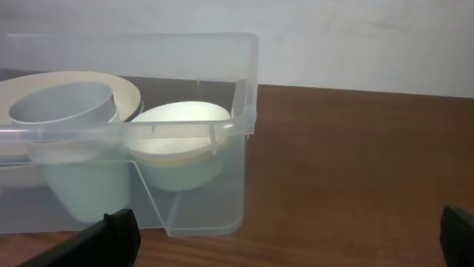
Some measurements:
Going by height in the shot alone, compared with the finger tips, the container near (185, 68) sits higher.
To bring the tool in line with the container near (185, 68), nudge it left.
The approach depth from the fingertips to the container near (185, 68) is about 15.1 in.
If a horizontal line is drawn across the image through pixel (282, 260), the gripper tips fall above it.
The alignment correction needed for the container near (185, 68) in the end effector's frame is 6.1 in left and 2.3 in down.
